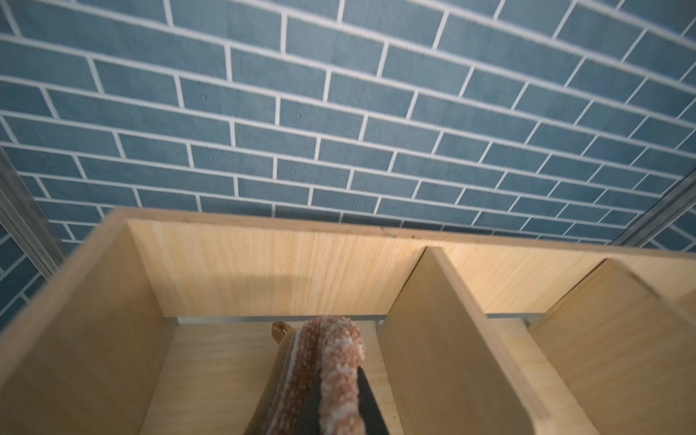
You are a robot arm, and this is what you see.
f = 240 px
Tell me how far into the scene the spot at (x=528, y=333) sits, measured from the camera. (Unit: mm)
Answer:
Roughly 294 millimeters
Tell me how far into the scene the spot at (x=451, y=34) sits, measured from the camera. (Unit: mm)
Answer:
Roughly 306 millimeters
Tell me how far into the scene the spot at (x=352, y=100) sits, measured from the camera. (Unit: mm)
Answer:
Roughly 341 millimeters
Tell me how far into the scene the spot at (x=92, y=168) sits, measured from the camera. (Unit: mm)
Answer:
Roughly 360 millimeters
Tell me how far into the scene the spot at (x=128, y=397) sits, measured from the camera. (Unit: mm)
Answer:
Roughly 149 millimeters
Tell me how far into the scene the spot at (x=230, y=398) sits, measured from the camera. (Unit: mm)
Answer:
Roughly 182 millimeters
